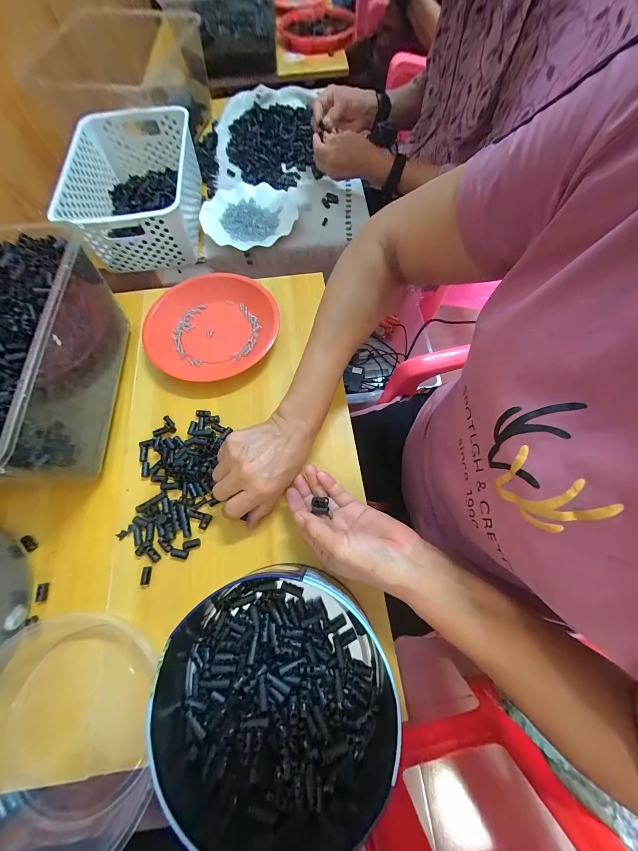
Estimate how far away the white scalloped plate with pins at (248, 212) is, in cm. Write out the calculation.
Edges: (199, 217), (298, 217)
Actual size ≈ 19.9 cm
Size in pixels = 298 − 199 = 99 px
Focal length ≈ 290 px
Distance from the camera = focal length × actual size / size in pixels = 290 × 19.9 / 99 = 58.3 cm
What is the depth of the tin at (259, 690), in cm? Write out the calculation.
Edges: (275, 566), (273, 850)
Actual size ≈ 25.6 cm
Size in pixels = √((275 − 273)² + (850 − 566)²) = 284 px
Distance from the camera = focal length × actual size / size in pixels = 290 × 25.6 / 284 = 26.1 cm
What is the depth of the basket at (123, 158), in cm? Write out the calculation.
Edges: (124, 109), (124, 273)
Actual size ≈ 31.5 cm
Size in pixels = 273 − 109 = 164 px
Distance from the camera = focal length × actual size / size in pixels = 290 × 31.5 / 164 = 55.7 cm
